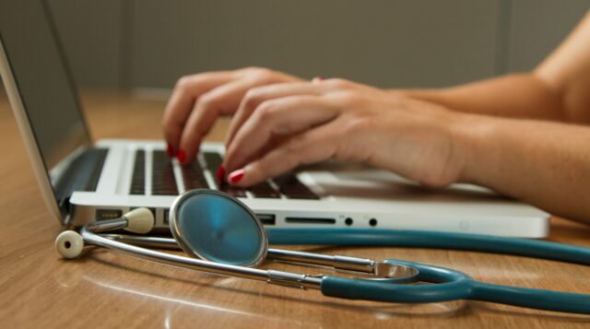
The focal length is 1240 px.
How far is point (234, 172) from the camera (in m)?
0.678
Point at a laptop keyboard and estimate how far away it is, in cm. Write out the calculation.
Location: (200, 180)
Edges: (134, 170), (318, 198)
Size in pixels = sqrt((318 - 134)**2 + (198 - 170)**2) = 186 px
True size ~ 10.5 cm
Depth = focal length * true size / size in pixels = 1240 * 10.5 / 186 = 70.0 cm
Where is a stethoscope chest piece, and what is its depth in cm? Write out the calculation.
Location: (218, 229)
Edges: (171, 206), (265, 252)
Size in pixels = sqrt((265 - 171)**2 + (252 - 206)**2) = 105 px
True size ~ 4.4 cm
Depth = focal length * true size / size in pixels = 1240 * 4.4 / 105 = 52.0 cm
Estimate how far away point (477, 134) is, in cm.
68.8
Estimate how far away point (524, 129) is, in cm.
69.0
